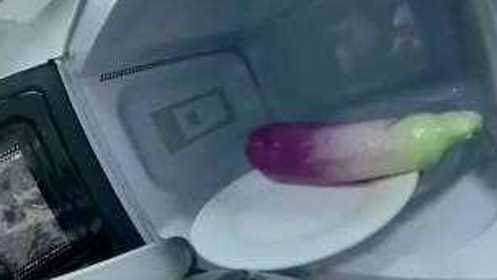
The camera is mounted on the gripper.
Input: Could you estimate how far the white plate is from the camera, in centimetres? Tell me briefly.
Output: Approximately 14.7 cm.
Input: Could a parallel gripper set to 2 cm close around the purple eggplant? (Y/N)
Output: N
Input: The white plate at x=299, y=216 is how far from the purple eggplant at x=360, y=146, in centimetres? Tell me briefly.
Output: I get 5.7 cm.
